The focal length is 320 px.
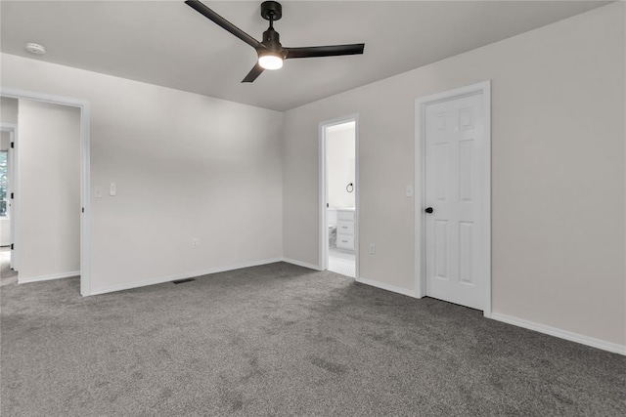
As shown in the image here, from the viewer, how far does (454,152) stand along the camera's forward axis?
10.3 feet

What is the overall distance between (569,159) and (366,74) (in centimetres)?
206

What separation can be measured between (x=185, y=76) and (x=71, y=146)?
214cm

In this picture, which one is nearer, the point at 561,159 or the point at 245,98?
the point at 561,159

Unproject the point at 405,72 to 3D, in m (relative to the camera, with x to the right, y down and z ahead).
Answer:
(1.00, -1.47, 3.42)

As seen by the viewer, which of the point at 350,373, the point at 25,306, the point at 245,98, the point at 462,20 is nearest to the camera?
the point at 350,373

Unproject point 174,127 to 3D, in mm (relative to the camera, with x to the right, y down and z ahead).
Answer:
(-1782, -1045, 4062)

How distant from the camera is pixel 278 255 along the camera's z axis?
17.0 feet

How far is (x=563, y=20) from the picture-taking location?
239 cm

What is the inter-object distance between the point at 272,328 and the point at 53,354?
153 cm

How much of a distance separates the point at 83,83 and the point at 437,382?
4285 millimetres

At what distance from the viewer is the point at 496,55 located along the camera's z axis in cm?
276

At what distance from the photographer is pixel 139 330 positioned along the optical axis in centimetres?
258

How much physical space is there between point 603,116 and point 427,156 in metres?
1.39

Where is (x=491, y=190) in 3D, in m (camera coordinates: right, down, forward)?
(1.59, -0.16, 2.81)

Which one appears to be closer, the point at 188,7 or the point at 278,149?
the point at 188,7

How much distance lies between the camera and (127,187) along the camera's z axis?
3729 millimetres

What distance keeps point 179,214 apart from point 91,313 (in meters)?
1.54

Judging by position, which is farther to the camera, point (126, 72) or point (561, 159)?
point (126, 72)

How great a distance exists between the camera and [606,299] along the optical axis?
2258 mm

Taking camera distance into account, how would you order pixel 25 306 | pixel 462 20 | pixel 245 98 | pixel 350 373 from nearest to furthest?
pixel 350 373
pixel 462 20
pixel 25 306
pixel 245 98

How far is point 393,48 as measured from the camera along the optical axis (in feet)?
9.38

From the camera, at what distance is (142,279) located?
3836 mm
